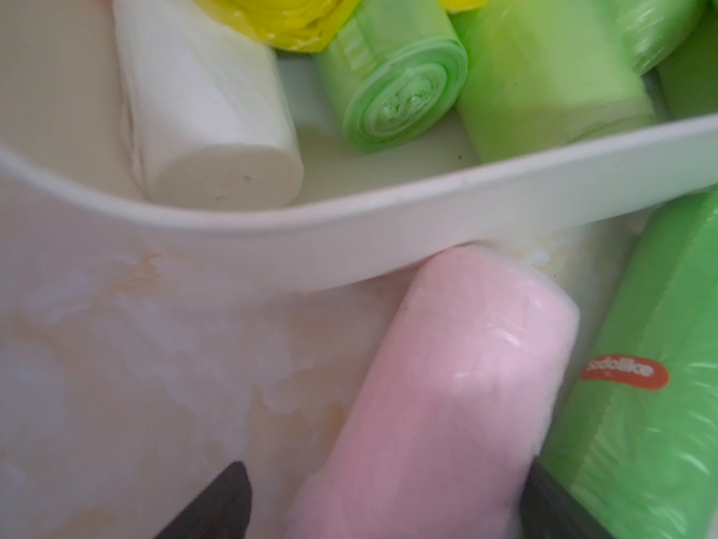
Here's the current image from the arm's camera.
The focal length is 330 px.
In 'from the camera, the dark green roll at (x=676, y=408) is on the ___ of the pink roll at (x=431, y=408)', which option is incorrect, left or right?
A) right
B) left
B
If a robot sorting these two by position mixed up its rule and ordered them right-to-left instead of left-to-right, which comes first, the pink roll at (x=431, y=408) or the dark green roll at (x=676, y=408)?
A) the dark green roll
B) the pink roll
A
